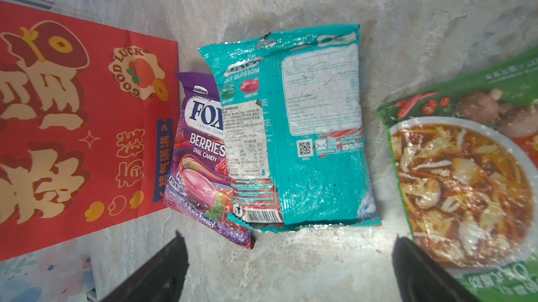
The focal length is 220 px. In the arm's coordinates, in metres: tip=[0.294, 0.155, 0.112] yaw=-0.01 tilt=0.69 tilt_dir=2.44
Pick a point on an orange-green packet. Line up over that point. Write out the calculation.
Orange-green packet: at (499, 183)
Spot straight below the gripper: (343, 195)
Offset right in the picture ≈ 0.087 m
Offset up in the picture ≈ 0.018 m
Picture right, in the arm's axes = (cos(yaw), sin(yaw)) = (cos(-0.01), sin(-0.01)) = (1.000, -0.010)
Picture up, in the arm's axes = (-sin(yaw), cos(yaw)) = (0.010, 1.000)
Move = offset right × picture right + offset up × picture up = 0.087 × (1.000, -0.010) + 0.018 × (0.010, 1.000) = (0.087, 0.017) m
Target = tip + move = (0.294, 0.155) + (0.087, 0.017) = (0.381, 0.172) m
Distance to move = √(0.087² + 0.017²) = 0.089 m
Lined up before moving (within 0.02 m)? 0.089 ≥ 0.02, so no
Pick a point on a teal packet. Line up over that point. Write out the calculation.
Teal packet: at (300, 133)
Spot straight below the gripper: (343, 195)
Offset right in the picture ≈ -0.031 m
Offset up in the picture ≈ 0.042 m
Picture right, in the arm's axes = (cos(yaw), sin(yaw)) = (cos(-0.01), sin(-0.01)) = (1.000, -0.010)
Picture up, in the arm's axes = (-sin(yaw), cos(yaw)) = (0.010, 1.000)
Move = offset right × picture right + offset up × picture up = -0.031 × (1.000, -0.010) + 0.042 × (0.010, 1.000) = (-0.031, 0.042) m
Target = tip + move = (0.294, 0.155) + (-0.031, 0.042) = (0.263, 0.197) m
Distance to move = √((-0.031)² + 0.042²) = 0.052 m
Lined up before moving (within 0.02 m)? 0.052 ≥ 0.02, so no
